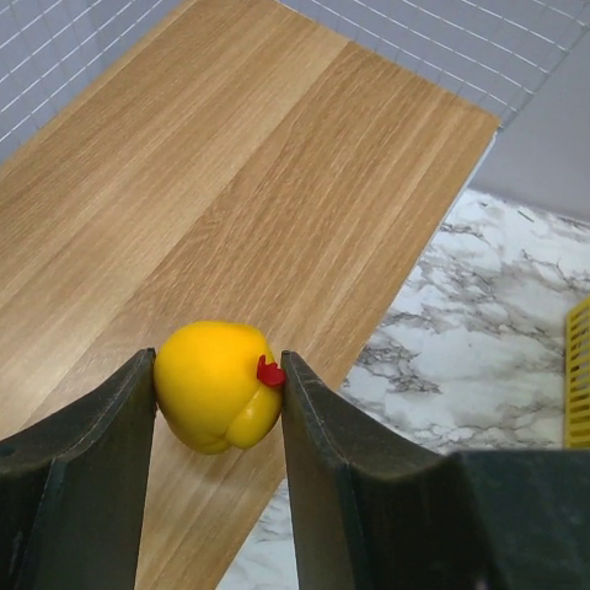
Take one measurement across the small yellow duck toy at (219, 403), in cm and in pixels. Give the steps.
Physical size ≈ 3.8 cm
Opposite edges: (219, 322), (219, 452)
Size in the image = 452 - 322 = 130 px
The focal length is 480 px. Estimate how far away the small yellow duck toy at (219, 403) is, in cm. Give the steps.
Depth = focal length × physical size / size in the image = 480 × 3.8 / 130 = 14.0 cm
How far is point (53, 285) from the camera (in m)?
0.208
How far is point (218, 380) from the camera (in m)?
0.128
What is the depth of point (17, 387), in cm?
19.2
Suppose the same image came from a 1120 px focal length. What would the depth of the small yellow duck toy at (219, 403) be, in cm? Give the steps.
Depth = focal length × physical size / size in the image = 1120 × 3.8 / 130 = 32.7 cm
